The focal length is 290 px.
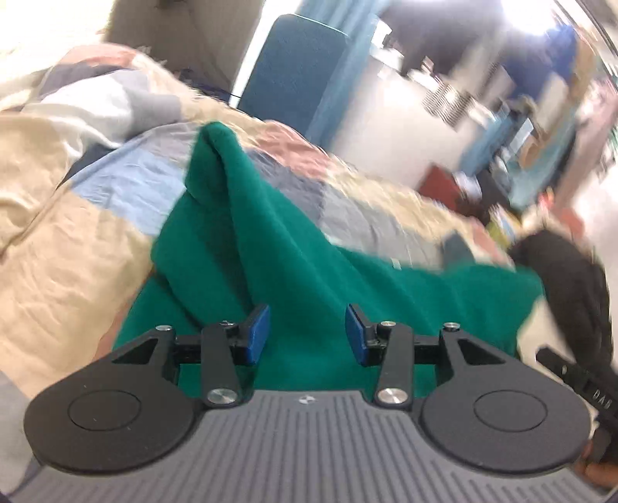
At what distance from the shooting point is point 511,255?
0.78 meters

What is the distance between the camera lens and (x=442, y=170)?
209.4 centimetres

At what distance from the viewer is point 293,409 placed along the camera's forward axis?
0.06 metres

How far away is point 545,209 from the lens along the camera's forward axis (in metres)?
1.43

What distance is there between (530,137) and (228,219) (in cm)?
166.4

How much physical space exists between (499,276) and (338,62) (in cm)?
109.2

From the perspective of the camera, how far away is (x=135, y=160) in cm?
41.2

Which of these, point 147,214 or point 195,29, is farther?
point 195,29

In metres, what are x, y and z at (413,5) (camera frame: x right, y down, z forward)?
(0.531, -1.209, 1.032)

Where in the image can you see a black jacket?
(572, 294)

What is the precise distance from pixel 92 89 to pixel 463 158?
98.28 inches

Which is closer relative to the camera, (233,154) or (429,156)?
(233,154)

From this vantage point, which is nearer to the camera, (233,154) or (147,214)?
(233,154)

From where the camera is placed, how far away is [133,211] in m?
0.34

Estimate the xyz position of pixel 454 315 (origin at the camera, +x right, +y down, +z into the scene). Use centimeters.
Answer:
(17.7, 8.8, 31.6)

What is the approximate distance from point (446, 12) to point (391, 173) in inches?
59.69

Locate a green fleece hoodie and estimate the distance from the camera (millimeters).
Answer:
(294, 271), 250 millimeters

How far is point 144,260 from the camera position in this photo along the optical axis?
292 mm

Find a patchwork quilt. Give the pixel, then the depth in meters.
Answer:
[77,232], 0.269 meters

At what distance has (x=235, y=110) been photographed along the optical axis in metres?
0.67

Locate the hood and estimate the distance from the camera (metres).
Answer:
(213, 155), 0.279 metres
